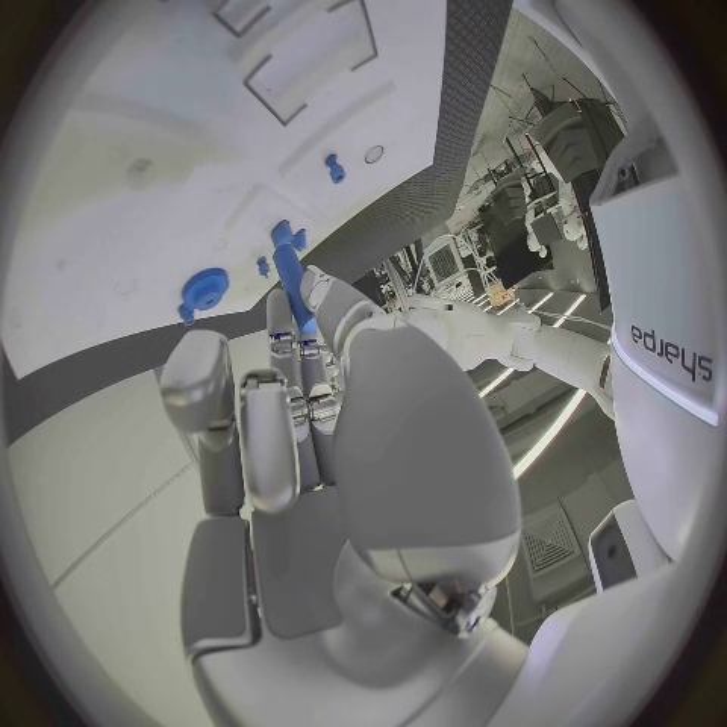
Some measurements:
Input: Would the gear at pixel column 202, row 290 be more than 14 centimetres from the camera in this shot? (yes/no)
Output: Yes
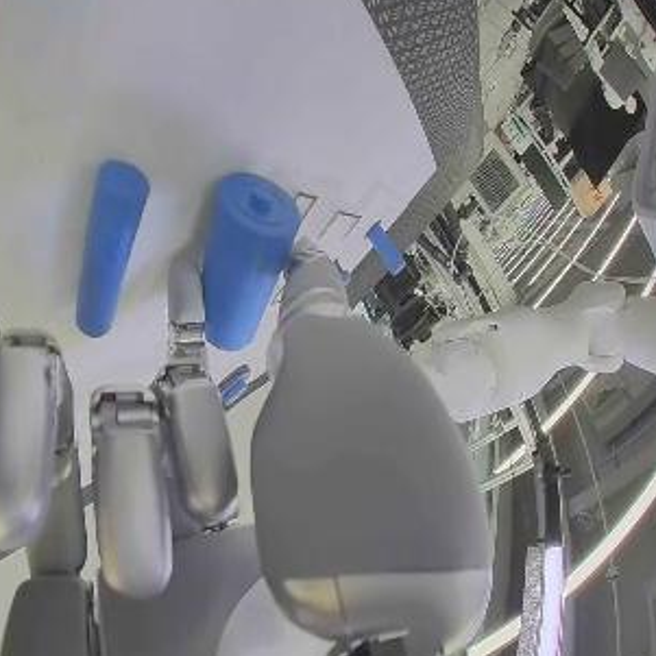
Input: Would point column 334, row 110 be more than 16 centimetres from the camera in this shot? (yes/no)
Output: No
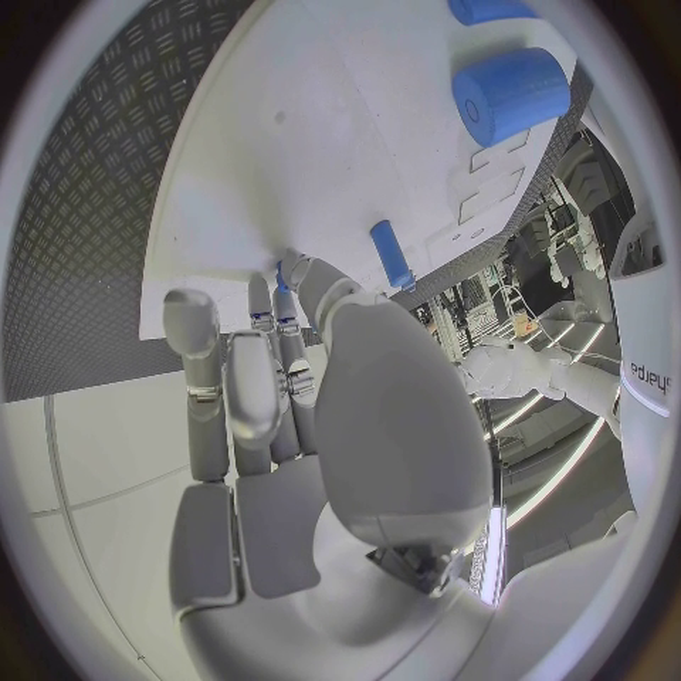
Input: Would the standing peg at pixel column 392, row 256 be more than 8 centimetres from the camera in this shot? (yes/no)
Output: Yes
